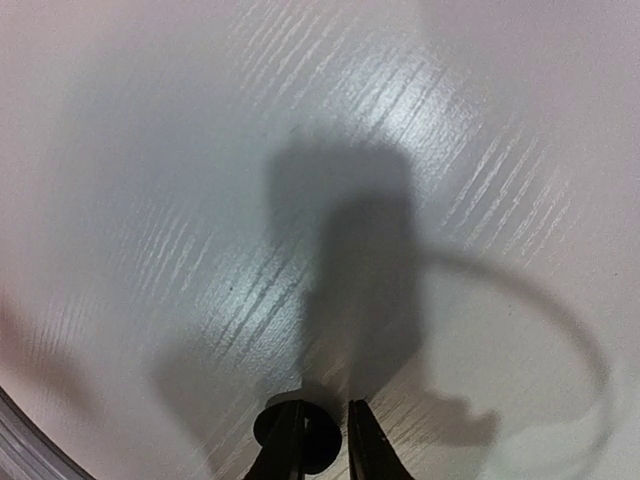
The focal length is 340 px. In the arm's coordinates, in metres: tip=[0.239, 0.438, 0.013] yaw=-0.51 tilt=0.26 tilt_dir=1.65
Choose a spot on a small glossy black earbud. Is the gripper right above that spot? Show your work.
Small glossy black earbud: pixel (322, 452)
Where the gripper would land: (326, 410)
Offset right in the picture ~ -0.001 m
Offset up in the picture ~ -0.015 m
Picture right, in the arm's axes = (cos(yaw), sin(yaw)) = (cos(-0.51), sin(-0.51)) = (0.873, -0.488)
Picture up, in the arm's axes = (-sin(yaw), cos(yaw)) = (0.488, 0.873)
Move = offset right * picture right + offset up * picture up = -0.001 * (0.873, -0.488) + (-0.015) * (0.488, 0.873) = (-0.008, -0.013) m
New position = tip + move = (0.239, 0.438) + (-0.008, -0.013) = (0.231, 0.425) m
Length of the move = sqrt((-0.008)**2 + (-0.013)**2) = 0.015 m
Lined up (within 0.02 m)? 0.015 < 0.02, so yes
